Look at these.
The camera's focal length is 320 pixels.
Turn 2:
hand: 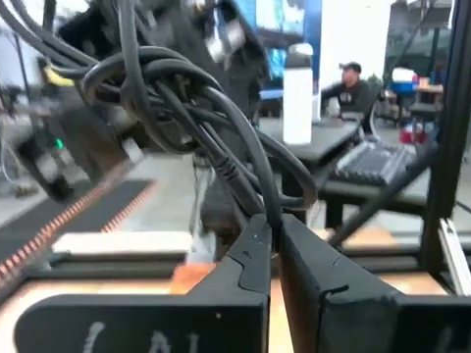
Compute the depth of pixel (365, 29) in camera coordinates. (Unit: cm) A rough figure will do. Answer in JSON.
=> {"result_cm": 393}
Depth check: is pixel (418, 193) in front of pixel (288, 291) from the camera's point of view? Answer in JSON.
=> {"result": false}
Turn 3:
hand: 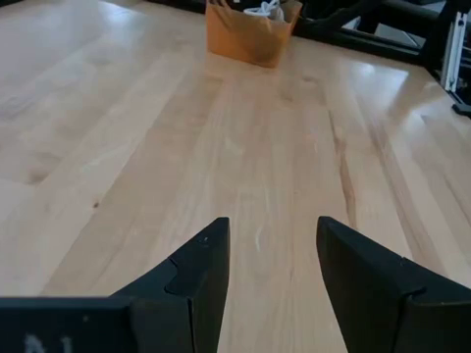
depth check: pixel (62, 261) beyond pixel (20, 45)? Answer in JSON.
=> {"result": false}
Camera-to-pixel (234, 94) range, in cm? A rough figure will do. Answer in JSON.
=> {"result_cm": 39}
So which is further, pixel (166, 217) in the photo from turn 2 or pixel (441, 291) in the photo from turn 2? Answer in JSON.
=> {"result": "pixel (166, 217) in the photo from turn 2"}
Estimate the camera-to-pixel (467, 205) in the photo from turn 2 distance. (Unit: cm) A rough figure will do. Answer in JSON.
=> {"result_cm": 299}
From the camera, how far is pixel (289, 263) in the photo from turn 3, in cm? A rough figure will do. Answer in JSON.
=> {"result_cm": 22}
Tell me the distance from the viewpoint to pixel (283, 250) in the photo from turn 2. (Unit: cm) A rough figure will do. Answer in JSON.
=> {"result_cm": 9}
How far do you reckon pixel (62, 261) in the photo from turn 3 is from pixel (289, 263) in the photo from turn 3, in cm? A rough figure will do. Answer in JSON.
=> {"result_cm": 14}
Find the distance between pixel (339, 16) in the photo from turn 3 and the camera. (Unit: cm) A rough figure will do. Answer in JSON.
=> {"result_cm": 61}
